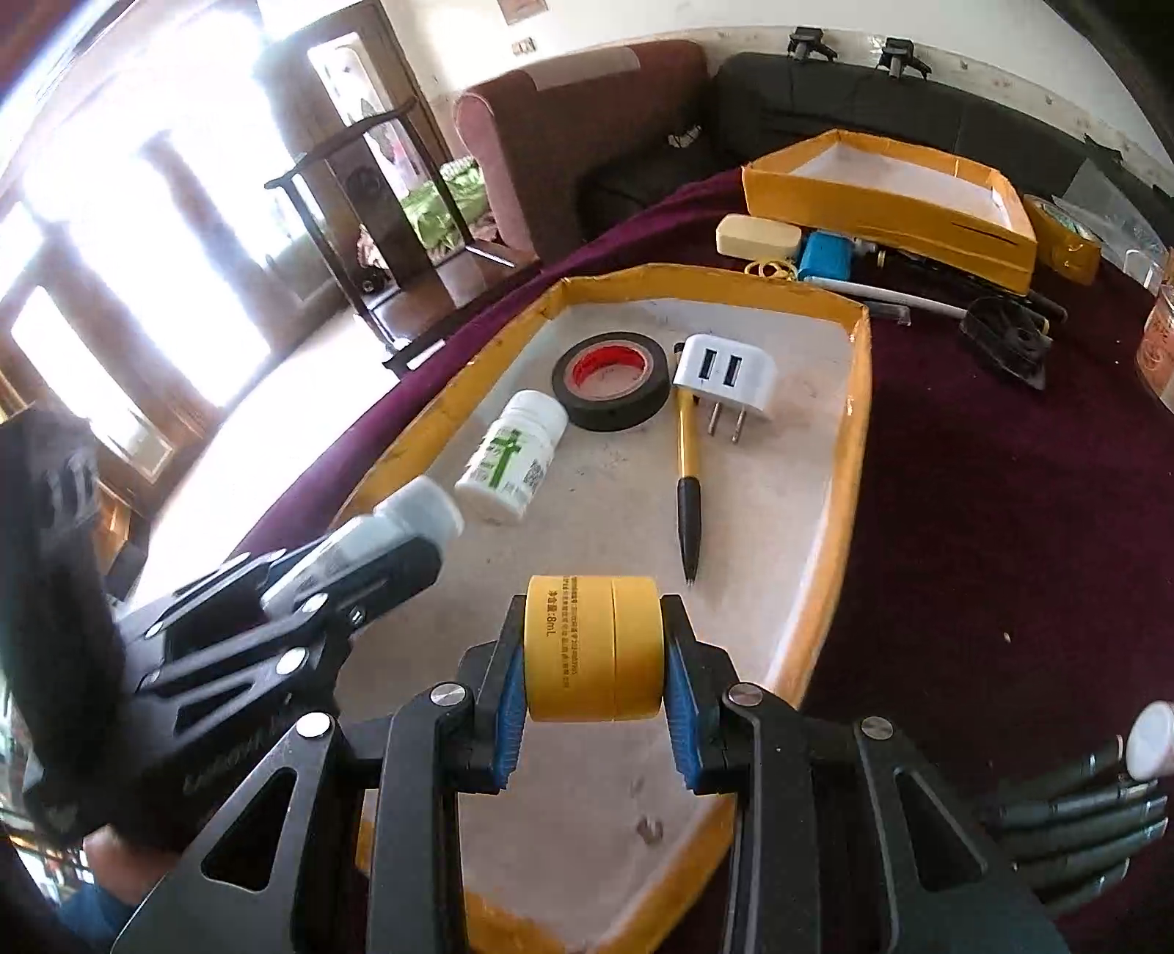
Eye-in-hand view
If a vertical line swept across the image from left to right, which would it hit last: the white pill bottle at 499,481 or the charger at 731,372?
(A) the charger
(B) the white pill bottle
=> (A) the charger
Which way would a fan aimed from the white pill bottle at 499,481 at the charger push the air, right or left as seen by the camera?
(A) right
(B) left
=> (A) right
